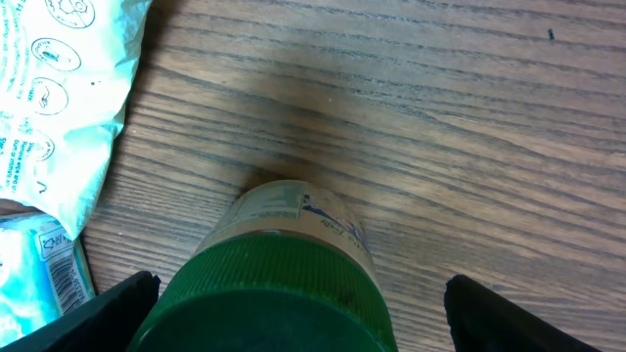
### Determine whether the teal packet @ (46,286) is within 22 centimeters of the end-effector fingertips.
yes

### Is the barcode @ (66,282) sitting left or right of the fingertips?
left

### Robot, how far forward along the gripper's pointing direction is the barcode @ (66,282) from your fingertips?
about 0.038 meters

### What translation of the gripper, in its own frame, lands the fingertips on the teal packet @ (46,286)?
left by 0.113 meters / down by 0.028 meters / forward by 0.029 meters

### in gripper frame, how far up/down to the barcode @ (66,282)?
down by 0.034 meters

